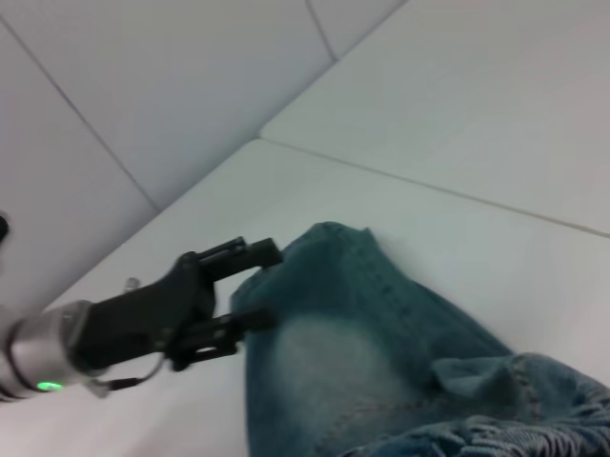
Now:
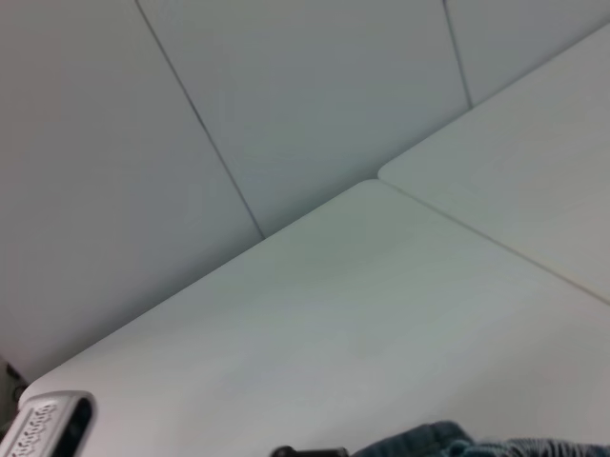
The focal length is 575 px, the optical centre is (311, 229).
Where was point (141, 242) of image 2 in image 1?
[32, 234]
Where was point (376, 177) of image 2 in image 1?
[259, 136]
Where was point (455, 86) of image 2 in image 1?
[318, 42]
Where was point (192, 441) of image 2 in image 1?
[113, 403]
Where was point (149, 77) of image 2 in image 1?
[9, 63]
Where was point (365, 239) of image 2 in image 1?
[256, 193]
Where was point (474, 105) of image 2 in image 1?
[337, 58]
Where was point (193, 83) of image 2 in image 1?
[57, 64]
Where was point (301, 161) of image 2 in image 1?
[184, 131]
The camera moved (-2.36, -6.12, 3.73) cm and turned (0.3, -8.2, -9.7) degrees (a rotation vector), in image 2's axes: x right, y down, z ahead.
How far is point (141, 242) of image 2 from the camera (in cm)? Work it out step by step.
Same point in image 1: (32, 234)
Lens distortion: small
With the camera's turn undone = (32, 234) rotated by (-0.3, 8.2, 9.7) degrees = (130, 199)
Shift in y = 199 - 242 = -43 px
Pixels from centre = 199 - 229 = -30 px
Depth = (focal length × move down - pixels from centre × move ahead) / shift = (575 × (-6.12) - (-30) × 3.73) / (-43) = (-3519 - (-111.9)) / (-43) = -3407.1 / (-43) = 79.2 cm
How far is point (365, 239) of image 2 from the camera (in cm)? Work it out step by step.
Same point in image 1: (256, 193)
Lens distortion: small
With the camera's turn undone = (256, 193) rotated by (-0.3, 8.2, 9.7) degrees = (345, 194)
Shift in y = 194 - 239 = -45 px
Pixels from centre = 194 - 229 = -35 px
Depth = (focal length × move down - pixels from centre × move ahead) / shift = (575 × (-6.12) - (-35) × 3.73) / (-45) = (-3519 - (-130.55)) / (-45) = -3388.45 / (-45) = 75.3 cm
